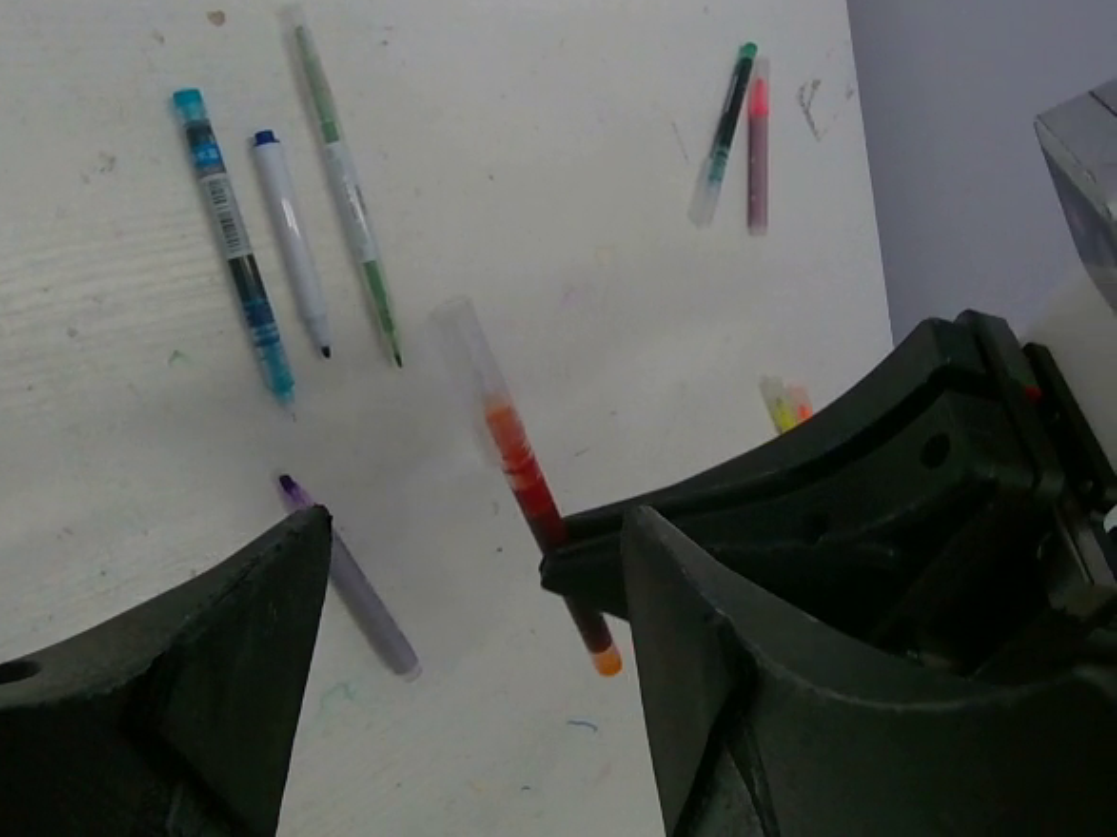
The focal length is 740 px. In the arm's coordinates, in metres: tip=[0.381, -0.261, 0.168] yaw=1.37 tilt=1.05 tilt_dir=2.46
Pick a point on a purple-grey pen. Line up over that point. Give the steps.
Purple-grey pen: at (362, 600)
Going straight down, the gripper lands at: (219, 464)
Error right in the image ≈ 0.057 m
Error up in the image ≈ -0.057 m
Image right, in the arm's axes = (cos(yaw), sin(yaw)) = (cos(1.37), sin(1.37)) = (0.199, 0.980)
Image up, in the arm's axes = (-sin(yaw), cos(yaw)) = (-0.980, 0.199)
Move = error right × image right + error up × image up = 0.057 × (0.199, 0.980) + (-0.057) × (-0.980, 0.199) = (0.067, 0.045) m
Goal = tip + move = (0.381, -0.261) + (0.067, 0.045) = (0.448, -0.216) m
Length of the move = √(0.067² + 0.045²) = 0.081 m
Already lined up (within 0.02 m)? 0.081 ≥ 0.02, so no
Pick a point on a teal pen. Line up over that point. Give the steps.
Teal pen: at (708, 185)
Going straight down, the gripper lands at: (219, 464)
Error right in the image ≈ 0.298 m
Error up in the image ≈ 0.163 m
Image right, in the arm's axes = (cos(yaw), sin(yaw)) = (cos(1.37), sin(1.37)) = (0.199, 0.980)
Image up, in the arm's axes = (-sin(yaw), cos(yaw)) = (-0.980, 0.199)
Move = error right × image right + error up × image up = 0.298 × (0.199, 0.980) + 0.163 × (-0.980, 0.199) = (-0.100, 0.324) m
Goal = tip + move = (0.381, -0.261) + (-0.100, 0.324) = (0.281, 0.063) m
Length of the move = √((-0.100)² + 0.324²) = 0.339 m
Already lined up (within 0.02 m)? 0.339 ≥ 0.02, so no
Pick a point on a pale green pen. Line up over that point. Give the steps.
Pale green pen: at (352, 214)
Going straight down, the gripper lands at: (219, 464)
Error right in the image ≈ 0.049 m
Error up in the image ≈ 0.098 m
Image right, in the arm's axes = (cos(yaw), sin(yaw)) = (cos(1.37), sin(1.37)) = (0.199, 0.980)
Image up, in the arm's axes = (-sin(yaw), cos(yaw)) = (-0.980, 0.199)
Move = error right × image right + error up × image up = 0.049 × (0.199, 0.980) + 0.098 × (-0.980, 0.199) = (-0.086, 0.068) m
Goal = tip + move = (0.381, -0.261) + (-0.086, 0.068) = (0.295, -0.193) m
Length of the move = √((-0.086)² + 0.068²) = 0.110 m
Already lined up (within 0.02 m)? 0.110 ≥ 0.02, so no
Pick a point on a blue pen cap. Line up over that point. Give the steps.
Blue pen cap: at (189, 103)
Going straight down, the gripper lands at: (219, 464)
Error right in the image ≈ -0.015 m
Error up in the image ≈ 0.125 m
Image right, in the arm's axes = (cos(yaw), sin(yaw)) = (cos(1.37), sin(1.37)) = (0.199, 0.980)
Image up, in the arm's axes = (-sin(yaw), cos(yaw)) = (-0.980, 0.199)
Move = error right × image right + error up × image up = -0.015 × (0.199, 0.980) + 0.125 × (-0.980, 0.199) = (-0.125, 0.010) m
Goal = tip + move = (0.381, -0.261) + (-0.125, 0.010) = (0.256, -0.251) m
Length of the move = √((-0.125)² + 0.010²) = 0.125 m
Already lined up (within 0.02 m)? 0.125 ≥ 0.02, so no
